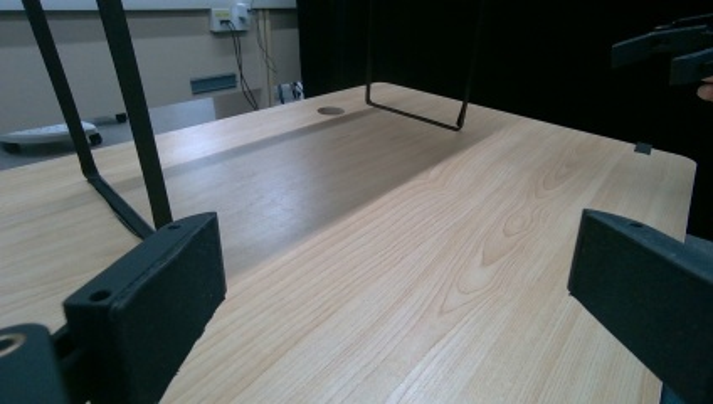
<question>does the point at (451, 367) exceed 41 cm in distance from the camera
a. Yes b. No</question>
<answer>b</answer>
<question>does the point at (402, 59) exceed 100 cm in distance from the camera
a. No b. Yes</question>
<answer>b</answer>
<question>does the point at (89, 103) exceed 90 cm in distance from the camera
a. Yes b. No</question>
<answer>a</answer>
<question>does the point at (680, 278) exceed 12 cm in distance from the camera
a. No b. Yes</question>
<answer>a</answer>
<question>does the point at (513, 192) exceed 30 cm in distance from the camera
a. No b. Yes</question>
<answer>b</answer>
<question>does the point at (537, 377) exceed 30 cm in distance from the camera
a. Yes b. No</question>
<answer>b</answer>
